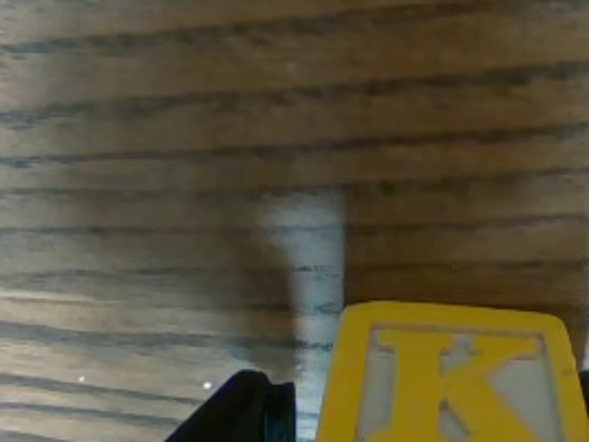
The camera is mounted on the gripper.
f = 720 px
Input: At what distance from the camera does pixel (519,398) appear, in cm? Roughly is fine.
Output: about 8 cm
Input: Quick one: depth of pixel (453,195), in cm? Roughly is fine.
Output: about 9 cm
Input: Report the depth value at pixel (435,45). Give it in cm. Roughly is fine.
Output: about 8 cm
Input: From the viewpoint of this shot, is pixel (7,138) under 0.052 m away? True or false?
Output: false
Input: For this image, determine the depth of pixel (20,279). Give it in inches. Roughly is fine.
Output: about 4 in
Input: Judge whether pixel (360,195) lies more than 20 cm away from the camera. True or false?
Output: false
